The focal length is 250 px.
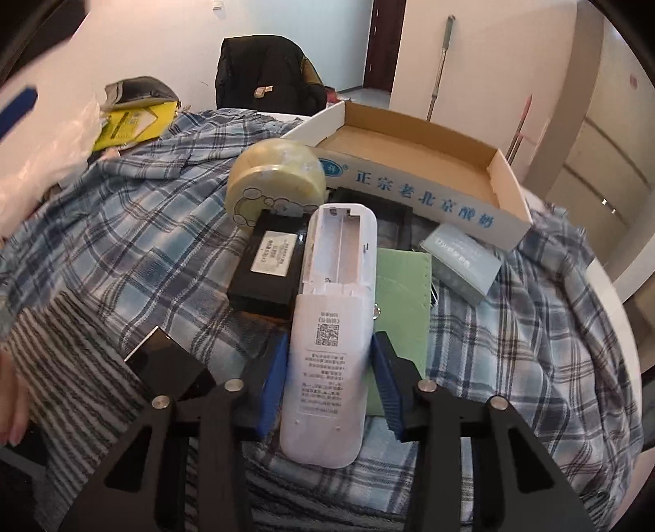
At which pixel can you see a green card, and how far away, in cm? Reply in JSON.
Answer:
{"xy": [403, 303], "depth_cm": 13.5}

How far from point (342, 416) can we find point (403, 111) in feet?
5.364

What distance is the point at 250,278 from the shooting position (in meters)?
0.131

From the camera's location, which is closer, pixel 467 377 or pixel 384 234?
pixel 467 377

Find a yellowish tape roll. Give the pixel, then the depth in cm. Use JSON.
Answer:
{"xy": [278, 184], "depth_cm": 14.5}

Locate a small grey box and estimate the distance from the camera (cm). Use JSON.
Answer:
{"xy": [462, 262], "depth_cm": 17.0}

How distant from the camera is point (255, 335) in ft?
0.487

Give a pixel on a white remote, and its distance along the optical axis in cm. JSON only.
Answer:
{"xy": [335, 286], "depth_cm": 11.8}

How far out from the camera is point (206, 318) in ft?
0.485

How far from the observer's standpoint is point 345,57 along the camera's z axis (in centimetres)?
252.1

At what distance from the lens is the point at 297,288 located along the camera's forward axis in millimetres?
129

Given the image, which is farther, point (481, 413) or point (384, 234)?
point (384, 234)

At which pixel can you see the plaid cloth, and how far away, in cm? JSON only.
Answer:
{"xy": [143, 229], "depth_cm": 19.1}

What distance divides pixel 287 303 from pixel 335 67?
3.637m

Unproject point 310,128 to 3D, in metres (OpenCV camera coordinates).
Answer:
(-0.018, -0.163, 0.250)

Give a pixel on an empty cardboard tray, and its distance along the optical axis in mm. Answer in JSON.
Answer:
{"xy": [409, 139], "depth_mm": 313}

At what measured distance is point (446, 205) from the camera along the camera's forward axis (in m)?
0.188

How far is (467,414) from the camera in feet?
0.201

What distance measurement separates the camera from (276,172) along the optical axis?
0.462 ft

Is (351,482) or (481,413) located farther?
(351,482)

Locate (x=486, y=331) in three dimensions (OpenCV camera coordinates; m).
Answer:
(0.118, 0.043, 0.155)

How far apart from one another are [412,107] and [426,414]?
1.618 metres

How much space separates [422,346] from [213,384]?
4.55 inches
